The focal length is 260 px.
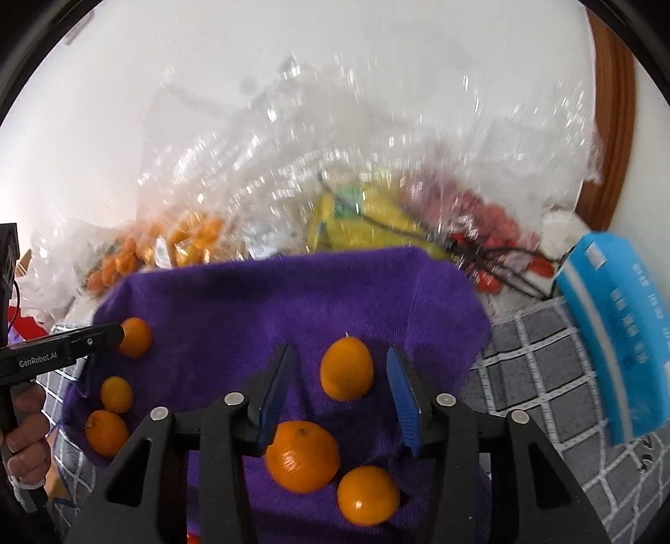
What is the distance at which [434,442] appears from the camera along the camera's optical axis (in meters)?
0.062

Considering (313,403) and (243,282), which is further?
(243,282)

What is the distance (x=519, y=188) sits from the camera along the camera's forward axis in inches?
8.12

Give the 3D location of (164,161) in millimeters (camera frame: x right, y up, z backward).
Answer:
(-205, 144, -224)

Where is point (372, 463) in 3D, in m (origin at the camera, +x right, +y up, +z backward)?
(0.019, -0.102, -0.121)

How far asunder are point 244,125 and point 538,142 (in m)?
0.324

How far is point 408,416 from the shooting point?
0.076m

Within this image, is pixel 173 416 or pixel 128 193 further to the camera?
pixel 128 193

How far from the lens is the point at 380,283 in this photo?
190 mm

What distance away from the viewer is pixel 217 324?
0.211 m

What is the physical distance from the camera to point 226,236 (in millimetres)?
237

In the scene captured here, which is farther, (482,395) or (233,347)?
(233,347)

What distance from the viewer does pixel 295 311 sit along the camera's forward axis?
20.6 centimetres

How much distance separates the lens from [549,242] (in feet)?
0.699

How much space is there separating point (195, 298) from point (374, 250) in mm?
176

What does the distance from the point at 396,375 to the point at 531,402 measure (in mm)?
115

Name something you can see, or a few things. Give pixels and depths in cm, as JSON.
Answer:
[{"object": "oval kumquat", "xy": [346, 369], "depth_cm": 14.0}]

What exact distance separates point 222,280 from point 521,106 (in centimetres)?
39.8
